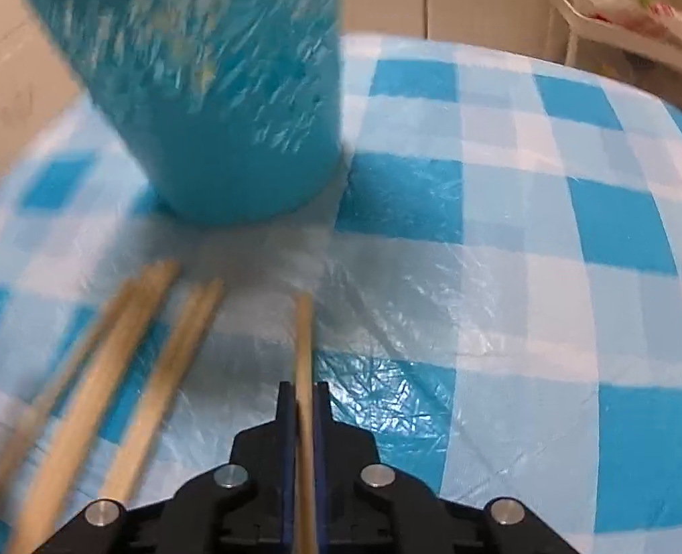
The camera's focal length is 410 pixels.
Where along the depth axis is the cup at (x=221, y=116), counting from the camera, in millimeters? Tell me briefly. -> It's 135 millimeters away.
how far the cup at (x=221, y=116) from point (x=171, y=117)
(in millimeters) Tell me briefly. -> Around 18 millimeters.
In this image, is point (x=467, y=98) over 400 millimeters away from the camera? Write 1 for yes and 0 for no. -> 0
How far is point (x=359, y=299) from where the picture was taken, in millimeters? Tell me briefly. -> Estimated at 162 millimeters.
